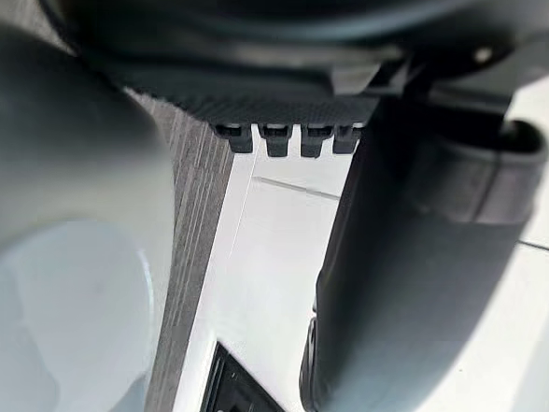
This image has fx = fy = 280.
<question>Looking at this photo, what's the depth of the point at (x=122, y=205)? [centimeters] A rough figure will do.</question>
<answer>7 centimeters</answer>
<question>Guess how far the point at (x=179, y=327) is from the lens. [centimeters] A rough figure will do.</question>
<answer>78 centimeters</answer>
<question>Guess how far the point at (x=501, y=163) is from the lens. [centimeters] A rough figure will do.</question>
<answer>4 centimeters</answer>
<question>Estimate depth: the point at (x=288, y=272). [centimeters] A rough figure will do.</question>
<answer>57 centimeters</answer>
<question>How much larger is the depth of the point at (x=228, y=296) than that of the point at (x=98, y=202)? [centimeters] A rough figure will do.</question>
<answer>64 centimeters</answer>
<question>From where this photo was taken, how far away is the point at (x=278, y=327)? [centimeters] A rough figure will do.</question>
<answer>56 centimeters</answer>
